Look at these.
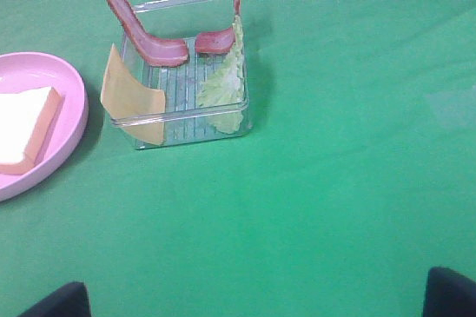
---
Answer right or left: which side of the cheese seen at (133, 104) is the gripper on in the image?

Right.

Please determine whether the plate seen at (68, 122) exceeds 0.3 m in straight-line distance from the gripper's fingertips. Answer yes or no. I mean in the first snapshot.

Yes.

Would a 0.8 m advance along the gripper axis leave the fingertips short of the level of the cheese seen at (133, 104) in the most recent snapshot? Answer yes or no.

No.

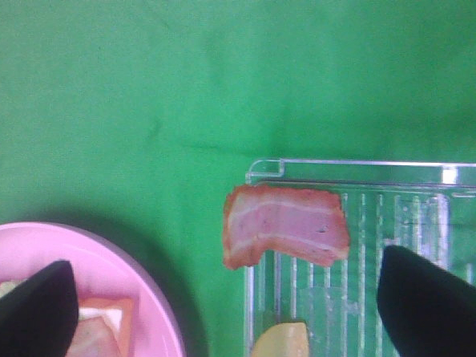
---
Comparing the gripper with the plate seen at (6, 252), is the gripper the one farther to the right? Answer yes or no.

Yes.

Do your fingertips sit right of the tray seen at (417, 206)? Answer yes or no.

No.

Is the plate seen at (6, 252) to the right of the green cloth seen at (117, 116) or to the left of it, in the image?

Left.

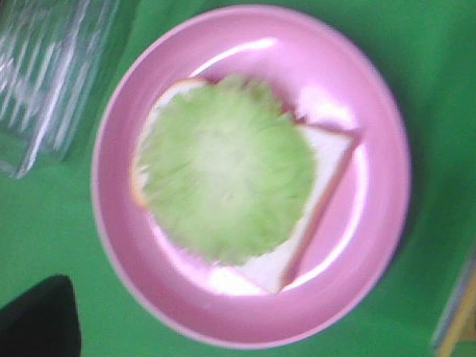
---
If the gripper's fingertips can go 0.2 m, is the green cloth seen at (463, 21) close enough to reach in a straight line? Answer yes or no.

No.

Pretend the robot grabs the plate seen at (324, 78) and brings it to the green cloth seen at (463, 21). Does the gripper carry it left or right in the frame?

Right.

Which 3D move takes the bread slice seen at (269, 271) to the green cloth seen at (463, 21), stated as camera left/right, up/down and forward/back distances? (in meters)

Right 0.115 m, up 0.152 m, back 0.016 m.

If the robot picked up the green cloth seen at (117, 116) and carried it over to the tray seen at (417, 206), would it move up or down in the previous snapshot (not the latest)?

Down.

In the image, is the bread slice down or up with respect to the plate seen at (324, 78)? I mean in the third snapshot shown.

Down.

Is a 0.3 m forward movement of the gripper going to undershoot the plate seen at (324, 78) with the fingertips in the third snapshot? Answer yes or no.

No.

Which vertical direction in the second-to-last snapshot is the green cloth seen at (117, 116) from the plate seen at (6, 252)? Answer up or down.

Up.

